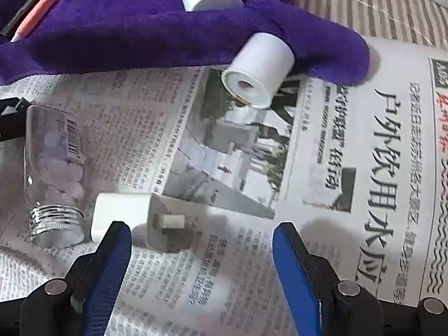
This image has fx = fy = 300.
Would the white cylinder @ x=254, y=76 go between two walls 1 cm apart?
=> no
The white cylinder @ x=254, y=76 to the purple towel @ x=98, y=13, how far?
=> about 17.6 cm
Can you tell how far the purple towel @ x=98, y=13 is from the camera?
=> about 24.1 cm
